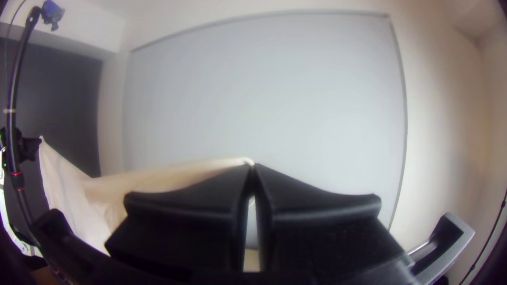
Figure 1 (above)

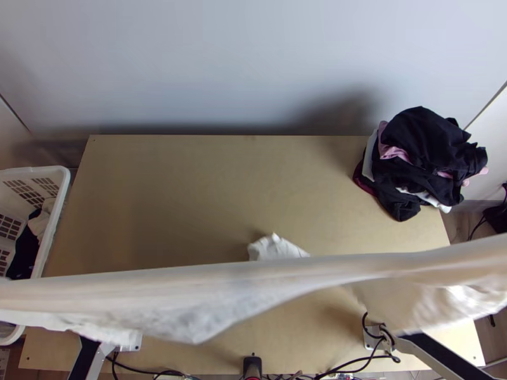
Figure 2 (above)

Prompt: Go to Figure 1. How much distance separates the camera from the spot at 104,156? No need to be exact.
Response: 126 centimetres

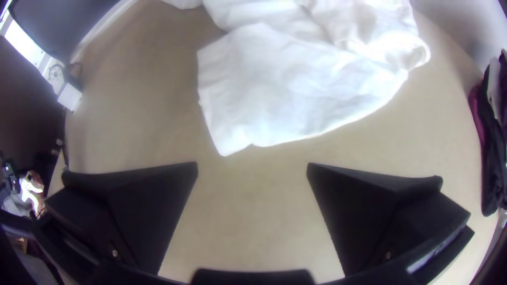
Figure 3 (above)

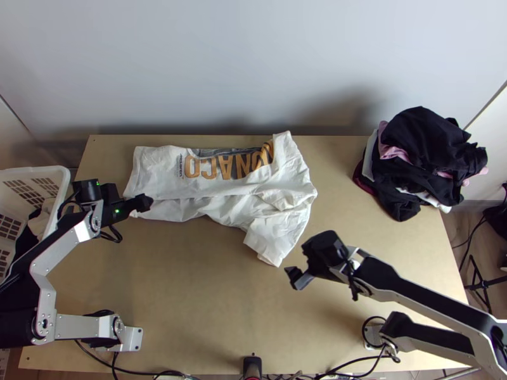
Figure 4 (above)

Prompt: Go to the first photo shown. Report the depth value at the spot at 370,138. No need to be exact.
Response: 70 centimetres

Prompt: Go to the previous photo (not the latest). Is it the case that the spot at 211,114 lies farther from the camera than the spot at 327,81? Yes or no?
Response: No

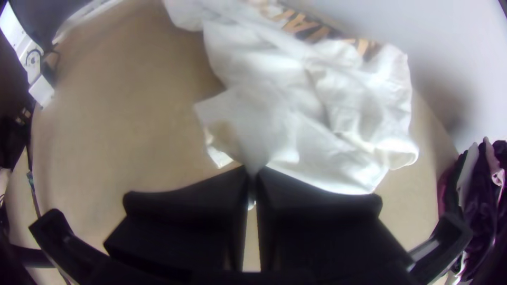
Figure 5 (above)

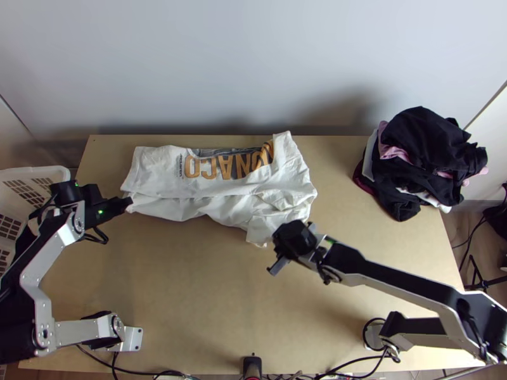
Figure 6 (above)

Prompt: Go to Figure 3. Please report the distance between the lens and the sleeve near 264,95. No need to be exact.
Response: 16 centimetres

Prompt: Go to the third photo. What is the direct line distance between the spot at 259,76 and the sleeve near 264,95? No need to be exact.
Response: 2 centimetres

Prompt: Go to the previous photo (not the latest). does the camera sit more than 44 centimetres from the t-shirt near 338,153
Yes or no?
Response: No

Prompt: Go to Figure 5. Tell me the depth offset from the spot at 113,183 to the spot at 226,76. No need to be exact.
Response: 8 centimetres

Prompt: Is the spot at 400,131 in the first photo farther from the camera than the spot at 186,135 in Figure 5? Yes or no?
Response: Yes

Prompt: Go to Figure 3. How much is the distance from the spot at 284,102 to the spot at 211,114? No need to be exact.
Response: 7 centimetres

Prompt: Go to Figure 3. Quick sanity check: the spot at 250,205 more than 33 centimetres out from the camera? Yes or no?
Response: No

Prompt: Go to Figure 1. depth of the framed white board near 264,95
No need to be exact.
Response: 84 centimetres

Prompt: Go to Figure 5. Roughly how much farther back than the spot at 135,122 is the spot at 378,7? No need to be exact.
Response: 15 centimetres

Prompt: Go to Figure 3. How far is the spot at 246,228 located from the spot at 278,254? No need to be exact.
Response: 4 centimetres

